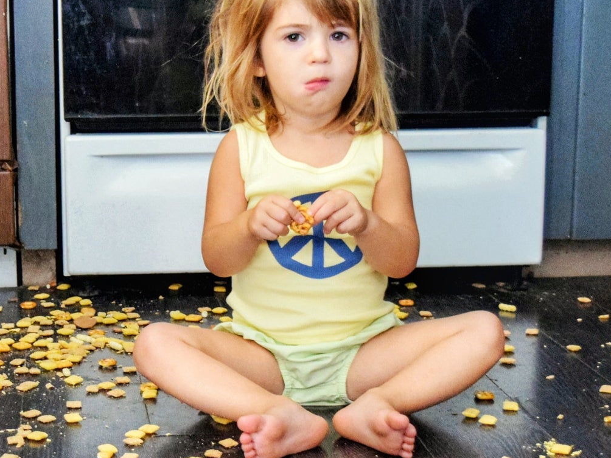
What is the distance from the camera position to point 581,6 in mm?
2140

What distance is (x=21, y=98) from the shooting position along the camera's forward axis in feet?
6.63

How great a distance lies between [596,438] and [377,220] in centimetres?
38

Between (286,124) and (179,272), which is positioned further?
(179,272)

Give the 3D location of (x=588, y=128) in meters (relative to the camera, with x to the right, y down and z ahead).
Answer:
(0.54, -0.19, 2.18)

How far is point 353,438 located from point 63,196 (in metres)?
0.90

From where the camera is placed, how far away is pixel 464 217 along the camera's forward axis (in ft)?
6.98

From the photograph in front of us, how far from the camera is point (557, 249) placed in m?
2.31

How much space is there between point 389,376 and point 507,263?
76 centimetres

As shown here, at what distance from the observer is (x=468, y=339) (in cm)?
141

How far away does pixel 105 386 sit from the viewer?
5.05ft

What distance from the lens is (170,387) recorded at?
1.39m

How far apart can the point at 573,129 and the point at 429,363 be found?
3.06ft

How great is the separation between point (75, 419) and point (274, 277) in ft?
1.03

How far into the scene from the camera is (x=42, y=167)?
2.05 metres

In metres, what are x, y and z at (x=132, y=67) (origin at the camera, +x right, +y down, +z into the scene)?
(-0.30, -0.28, 1.96)

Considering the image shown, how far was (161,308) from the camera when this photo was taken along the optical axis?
2.00m

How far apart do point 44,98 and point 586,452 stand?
1159 mm

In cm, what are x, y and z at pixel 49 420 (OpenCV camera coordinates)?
(-32, 24, 141)

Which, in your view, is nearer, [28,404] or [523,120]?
[28,404]

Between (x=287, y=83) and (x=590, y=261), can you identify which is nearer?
(x=287, y=83)
